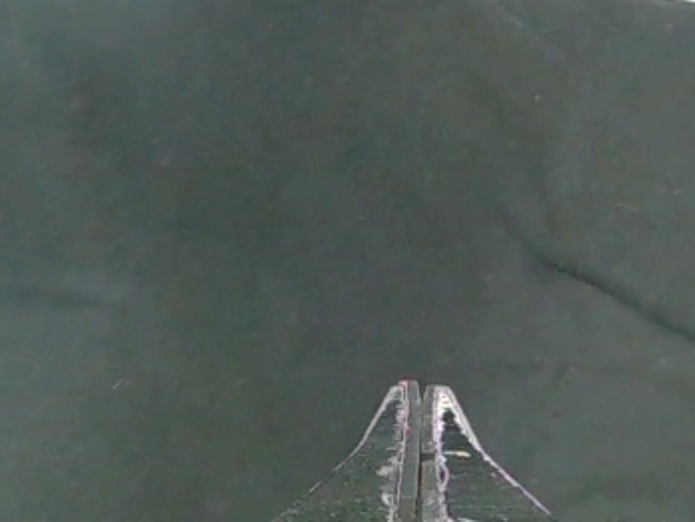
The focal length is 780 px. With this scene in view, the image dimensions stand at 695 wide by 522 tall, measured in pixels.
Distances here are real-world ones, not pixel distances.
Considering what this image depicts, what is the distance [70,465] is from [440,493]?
179 millimetres

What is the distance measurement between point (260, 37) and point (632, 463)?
0.175 metres

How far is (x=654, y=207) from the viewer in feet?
0.787

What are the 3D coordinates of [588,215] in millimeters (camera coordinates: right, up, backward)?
(75, 14, -238)

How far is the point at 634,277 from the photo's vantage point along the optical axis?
9.45 inches

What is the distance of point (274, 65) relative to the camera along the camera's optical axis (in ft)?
0.775

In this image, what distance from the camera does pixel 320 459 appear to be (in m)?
0.239

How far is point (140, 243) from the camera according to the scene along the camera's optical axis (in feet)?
0.778

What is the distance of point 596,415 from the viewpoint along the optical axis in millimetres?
240

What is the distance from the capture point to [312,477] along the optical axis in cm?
24.0

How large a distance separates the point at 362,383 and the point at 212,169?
78mm

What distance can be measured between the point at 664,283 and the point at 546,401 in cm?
5.4

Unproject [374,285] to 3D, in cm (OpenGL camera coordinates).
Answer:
(0.9, -0.8, -24.0)

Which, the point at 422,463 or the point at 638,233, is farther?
the point at 638,233

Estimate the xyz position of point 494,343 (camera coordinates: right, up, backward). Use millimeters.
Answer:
(46, -26, -240)

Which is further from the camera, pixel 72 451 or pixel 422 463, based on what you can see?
pixel 72 451

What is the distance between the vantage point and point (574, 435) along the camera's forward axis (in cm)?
23.9

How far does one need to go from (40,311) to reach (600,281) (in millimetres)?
169

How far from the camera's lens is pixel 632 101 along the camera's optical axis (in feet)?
0.781
